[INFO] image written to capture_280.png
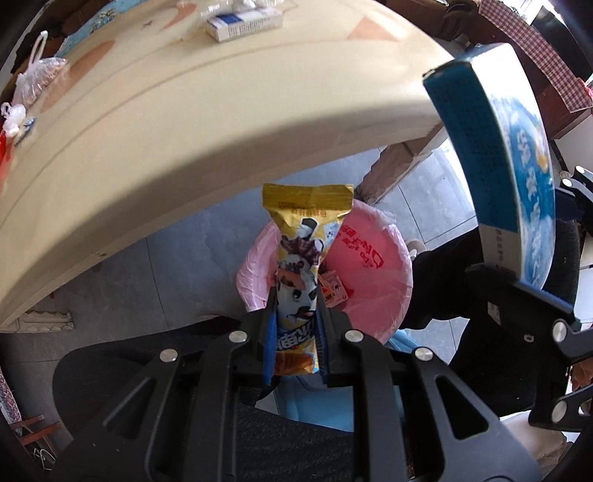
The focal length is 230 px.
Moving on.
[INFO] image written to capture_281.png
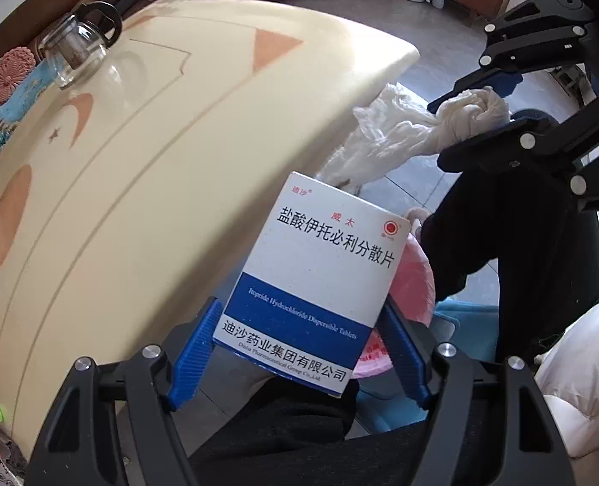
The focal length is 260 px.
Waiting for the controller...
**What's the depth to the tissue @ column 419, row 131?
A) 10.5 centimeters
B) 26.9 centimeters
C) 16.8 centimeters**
A

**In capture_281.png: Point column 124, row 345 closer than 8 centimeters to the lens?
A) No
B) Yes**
A

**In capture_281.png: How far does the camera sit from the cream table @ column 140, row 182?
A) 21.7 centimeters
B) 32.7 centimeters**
A

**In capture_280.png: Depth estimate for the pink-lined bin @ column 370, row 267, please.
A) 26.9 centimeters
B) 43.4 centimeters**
B

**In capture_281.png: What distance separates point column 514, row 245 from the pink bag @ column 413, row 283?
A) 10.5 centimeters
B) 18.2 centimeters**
B

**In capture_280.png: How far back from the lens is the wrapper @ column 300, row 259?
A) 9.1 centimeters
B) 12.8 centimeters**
A

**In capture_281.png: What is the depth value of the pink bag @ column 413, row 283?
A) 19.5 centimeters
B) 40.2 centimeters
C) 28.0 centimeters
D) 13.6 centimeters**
B

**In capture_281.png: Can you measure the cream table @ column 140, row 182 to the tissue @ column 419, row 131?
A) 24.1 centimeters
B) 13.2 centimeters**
A

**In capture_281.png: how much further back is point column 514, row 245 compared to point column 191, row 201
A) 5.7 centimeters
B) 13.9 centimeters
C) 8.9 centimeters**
A

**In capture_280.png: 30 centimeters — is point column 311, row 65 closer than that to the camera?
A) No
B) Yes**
B

